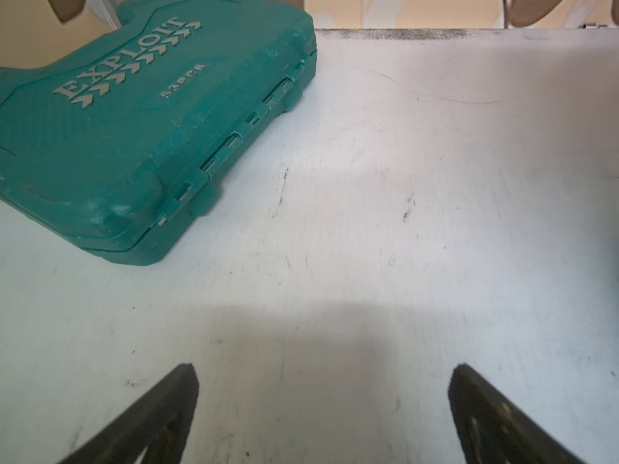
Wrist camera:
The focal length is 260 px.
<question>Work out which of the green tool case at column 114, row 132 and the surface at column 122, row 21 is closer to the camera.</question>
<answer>the green tool case at column 114, row 132</answer>
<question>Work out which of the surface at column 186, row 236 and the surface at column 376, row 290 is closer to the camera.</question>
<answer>the surface at column 376, row 290</answer>
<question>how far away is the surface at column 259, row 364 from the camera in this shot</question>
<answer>about 5.4 inches</answer>
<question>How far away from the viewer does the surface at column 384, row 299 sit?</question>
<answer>about 5.9 inches</answer>
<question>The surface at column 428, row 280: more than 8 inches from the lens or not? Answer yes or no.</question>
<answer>no</answer>
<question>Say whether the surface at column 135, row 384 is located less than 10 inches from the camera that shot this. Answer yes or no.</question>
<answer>yes</answer>
